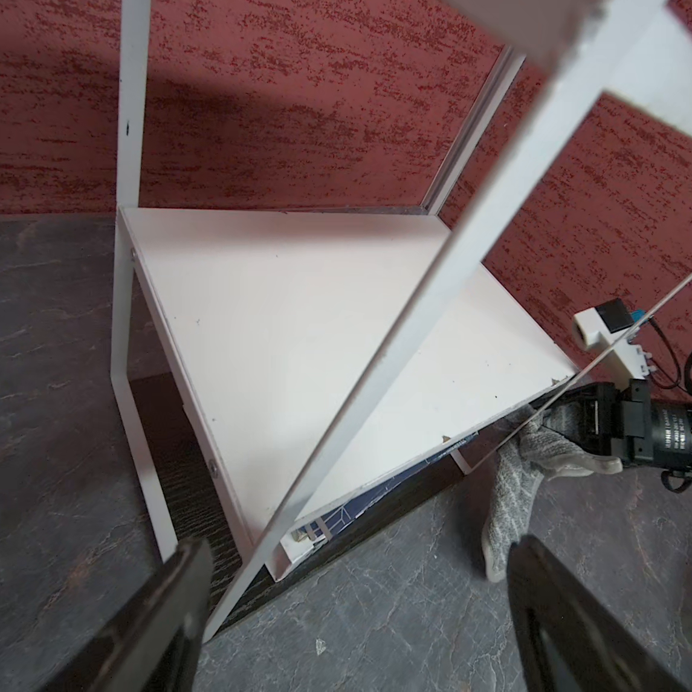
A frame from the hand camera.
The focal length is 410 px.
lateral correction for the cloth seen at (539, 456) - Right
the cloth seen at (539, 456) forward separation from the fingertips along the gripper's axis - 21.5 centimeters
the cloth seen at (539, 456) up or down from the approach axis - Down
